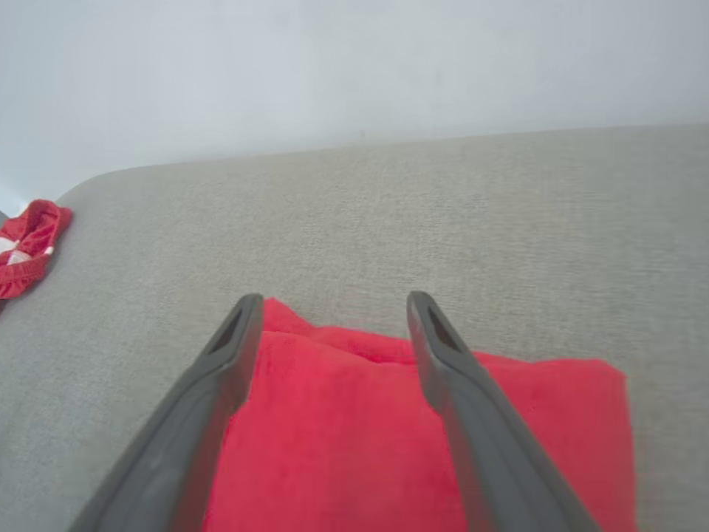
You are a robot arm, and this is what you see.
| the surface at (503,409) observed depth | 3 inches |
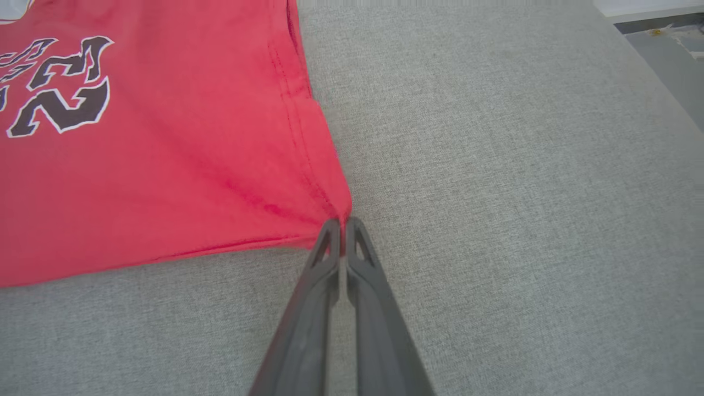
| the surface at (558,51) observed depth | 8 inches |
